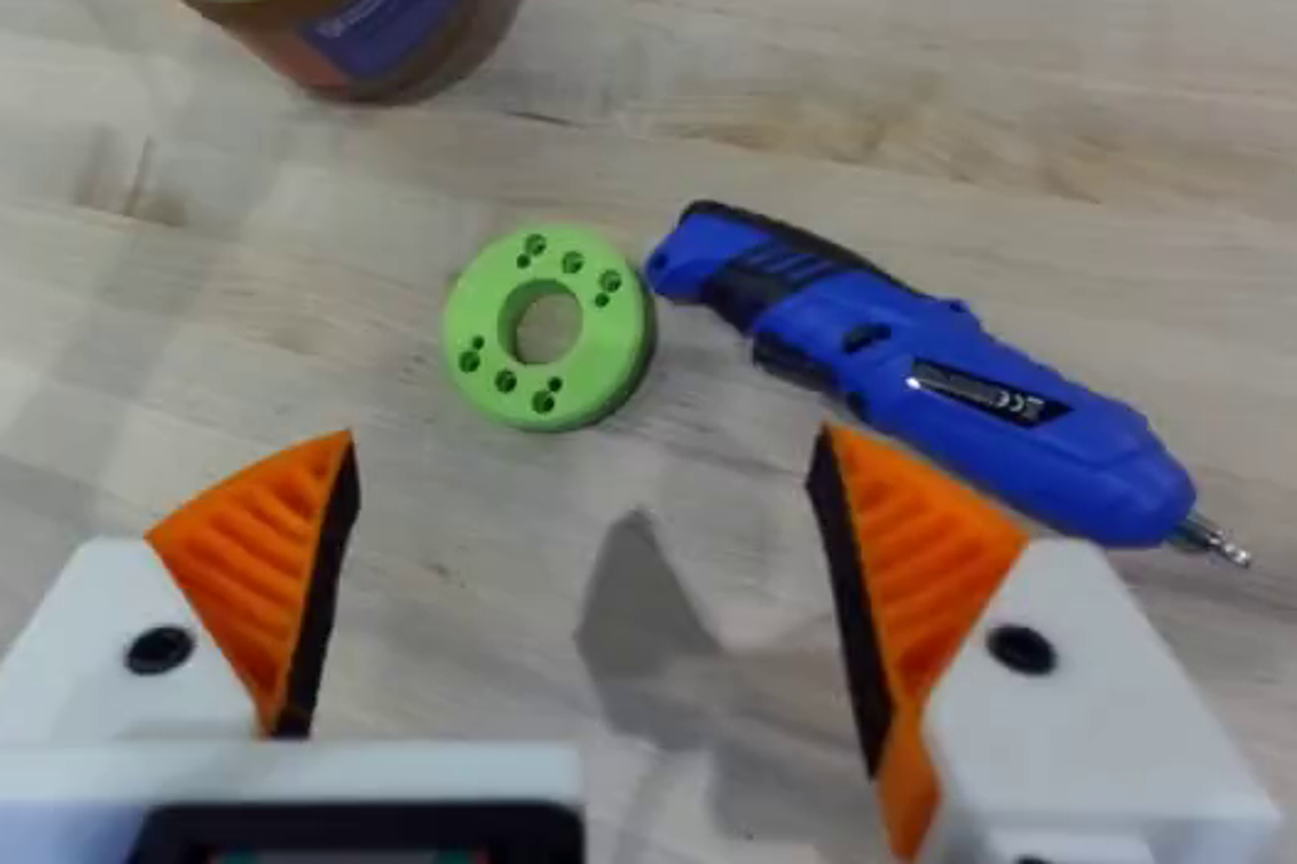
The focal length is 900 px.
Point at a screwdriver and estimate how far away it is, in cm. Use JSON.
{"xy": [882, 345], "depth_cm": 32.0}
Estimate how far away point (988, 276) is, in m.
0.353
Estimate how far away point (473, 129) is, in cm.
43.0
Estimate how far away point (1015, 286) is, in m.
0.350
